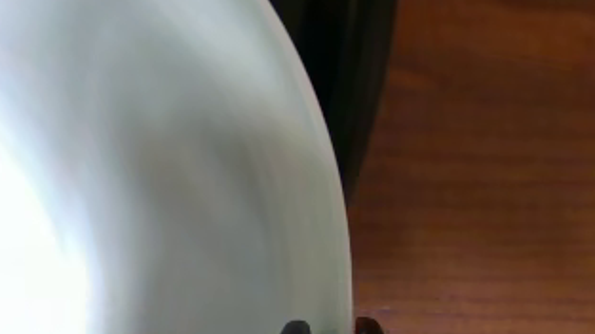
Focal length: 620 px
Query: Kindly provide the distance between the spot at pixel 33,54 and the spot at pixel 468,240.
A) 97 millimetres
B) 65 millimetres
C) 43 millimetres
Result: A
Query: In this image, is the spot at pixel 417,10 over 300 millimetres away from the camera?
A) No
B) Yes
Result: A
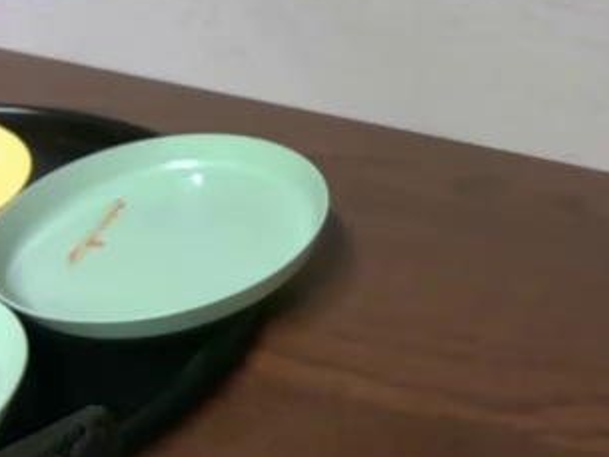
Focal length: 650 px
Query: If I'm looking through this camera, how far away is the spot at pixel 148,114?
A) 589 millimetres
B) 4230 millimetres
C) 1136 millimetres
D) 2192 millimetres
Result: A
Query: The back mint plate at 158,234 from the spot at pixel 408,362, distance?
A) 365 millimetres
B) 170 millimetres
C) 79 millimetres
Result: B
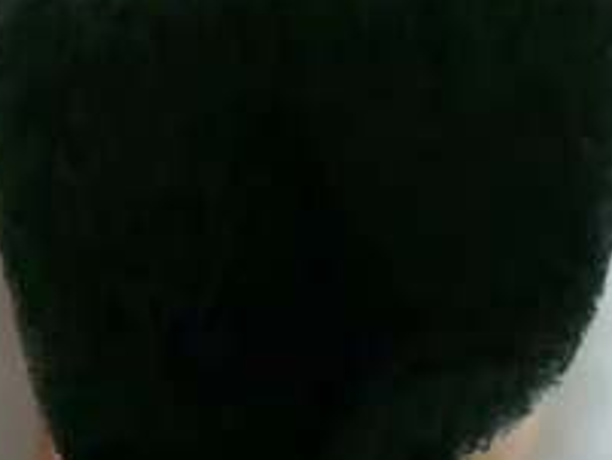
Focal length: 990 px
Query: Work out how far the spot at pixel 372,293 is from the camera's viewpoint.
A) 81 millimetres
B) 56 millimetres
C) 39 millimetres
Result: A
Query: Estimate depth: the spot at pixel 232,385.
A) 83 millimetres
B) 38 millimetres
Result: A
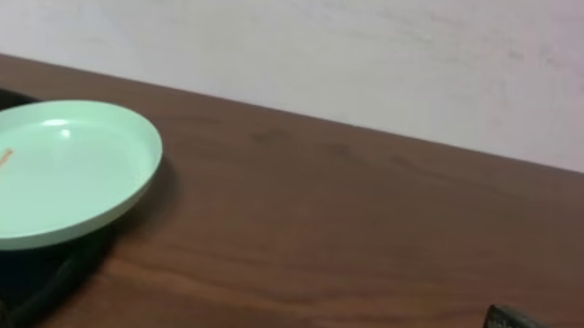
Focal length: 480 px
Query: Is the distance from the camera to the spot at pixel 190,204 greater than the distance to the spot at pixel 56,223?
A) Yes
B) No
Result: A
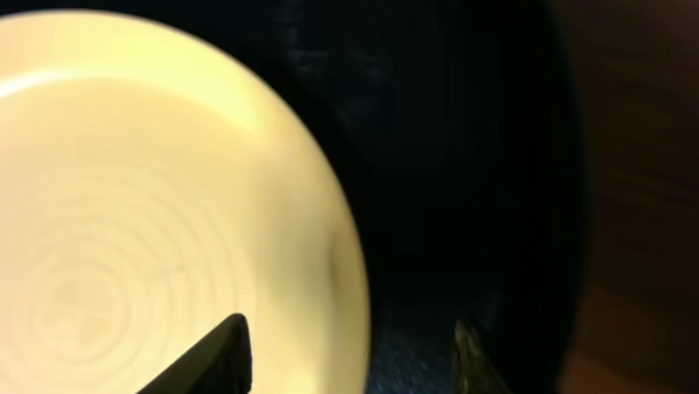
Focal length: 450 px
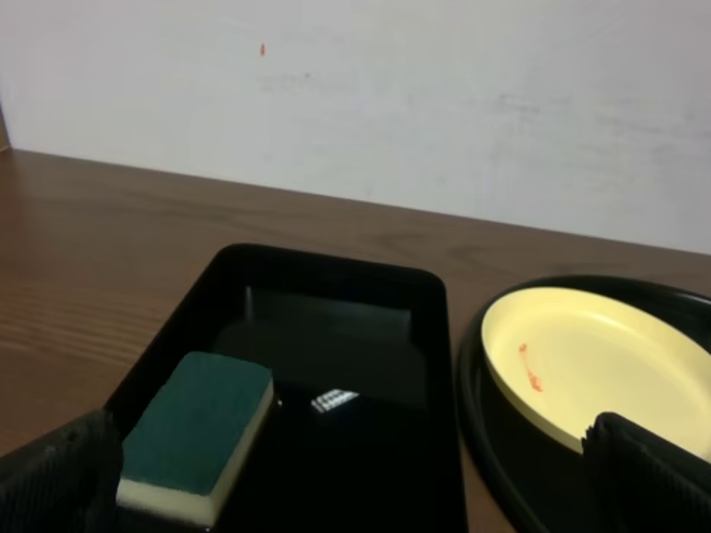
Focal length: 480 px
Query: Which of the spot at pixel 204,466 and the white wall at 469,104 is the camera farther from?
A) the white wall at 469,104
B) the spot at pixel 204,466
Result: A
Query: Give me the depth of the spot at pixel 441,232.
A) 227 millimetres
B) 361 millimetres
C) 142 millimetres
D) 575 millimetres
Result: D
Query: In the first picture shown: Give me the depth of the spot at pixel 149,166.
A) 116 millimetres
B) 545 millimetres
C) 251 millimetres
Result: A
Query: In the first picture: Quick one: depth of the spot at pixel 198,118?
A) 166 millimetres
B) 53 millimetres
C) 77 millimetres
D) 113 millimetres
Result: D
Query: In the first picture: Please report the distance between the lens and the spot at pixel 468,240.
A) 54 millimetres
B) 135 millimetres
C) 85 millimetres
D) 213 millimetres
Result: B
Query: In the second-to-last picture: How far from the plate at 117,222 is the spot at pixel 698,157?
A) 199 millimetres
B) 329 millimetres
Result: A
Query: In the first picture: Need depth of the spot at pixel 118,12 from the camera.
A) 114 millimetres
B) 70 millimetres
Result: A
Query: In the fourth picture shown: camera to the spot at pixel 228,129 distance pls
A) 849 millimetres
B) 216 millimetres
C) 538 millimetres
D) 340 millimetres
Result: C
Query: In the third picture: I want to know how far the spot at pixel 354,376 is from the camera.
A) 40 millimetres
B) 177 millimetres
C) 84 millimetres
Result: C
